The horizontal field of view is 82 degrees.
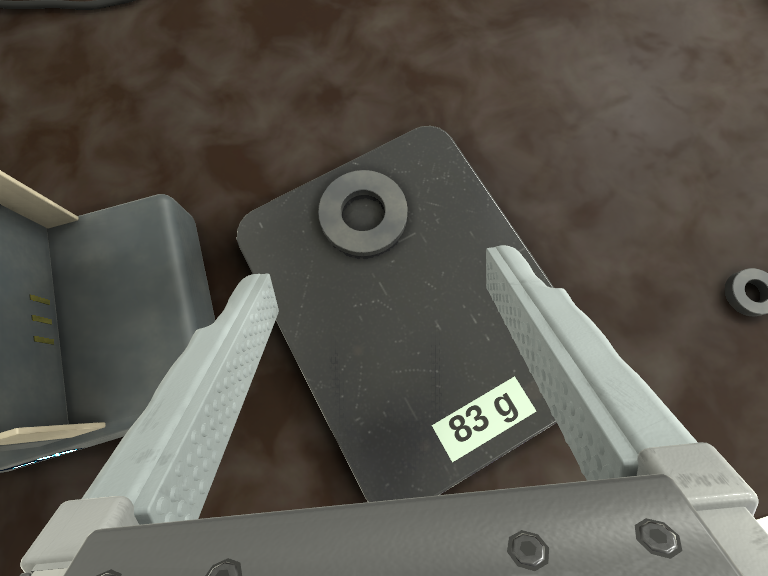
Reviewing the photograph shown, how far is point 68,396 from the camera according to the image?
248mm

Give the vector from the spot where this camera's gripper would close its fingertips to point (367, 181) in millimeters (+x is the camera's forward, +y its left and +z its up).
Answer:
(132, 10, 70)

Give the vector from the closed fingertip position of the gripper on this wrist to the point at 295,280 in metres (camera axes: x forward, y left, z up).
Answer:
(0.124, 0.057, 0.002)

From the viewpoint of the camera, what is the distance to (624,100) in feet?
1.13

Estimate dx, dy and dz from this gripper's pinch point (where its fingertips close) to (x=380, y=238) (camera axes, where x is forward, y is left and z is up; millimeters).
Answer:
(122, 1, 30)

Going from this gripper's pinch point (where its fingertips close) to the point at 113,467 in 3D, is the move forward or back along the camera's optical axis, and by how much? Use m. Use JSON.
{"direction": "back", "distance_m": 0.083}

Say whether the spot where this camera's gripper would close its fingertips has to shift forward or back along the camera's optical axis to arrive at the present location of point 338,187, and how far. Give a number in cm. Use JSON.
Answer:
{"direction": "forward", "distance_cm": 13.2}

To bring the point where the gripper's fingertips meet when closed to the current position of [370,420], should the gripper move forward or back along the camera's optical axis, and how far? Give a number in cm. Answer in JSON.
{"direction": "forward", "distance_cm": 10.0}

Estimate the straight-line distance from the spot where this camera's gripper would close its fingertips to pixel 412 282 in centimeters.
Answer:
12.4

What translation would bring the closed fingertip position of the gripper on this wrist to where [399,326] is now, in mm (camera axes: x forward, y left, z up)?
(115, -12, -28)

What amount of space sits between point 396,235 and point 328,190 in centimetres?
5.7

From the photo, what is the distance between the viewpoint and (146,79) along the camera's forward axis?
1.166 feet

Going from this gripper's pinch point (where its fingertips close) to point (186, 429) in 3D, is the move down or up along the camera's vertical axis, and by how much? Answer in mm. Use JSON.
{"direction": "down", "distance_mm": 33}

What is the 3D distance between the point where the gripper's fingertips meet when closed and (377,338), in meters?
0.12

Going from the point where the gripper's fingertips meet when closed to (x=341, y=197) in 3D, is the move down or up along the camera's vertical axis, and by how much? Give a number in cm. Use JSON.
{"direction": "up", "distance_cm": 5.8}

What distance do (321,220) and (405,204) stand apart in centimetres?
5.7

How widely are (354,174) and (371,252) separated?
5.7 centimetres

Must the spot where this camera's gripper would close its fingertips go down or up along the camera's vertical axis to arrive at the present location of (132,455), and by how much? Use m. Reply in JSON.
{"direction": "down", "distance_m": 0.036}

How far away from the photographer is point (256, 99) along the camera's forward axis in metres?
0.35

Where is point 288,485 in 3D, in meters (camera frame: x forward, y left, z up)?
(0.277, 0.060, -0.124)
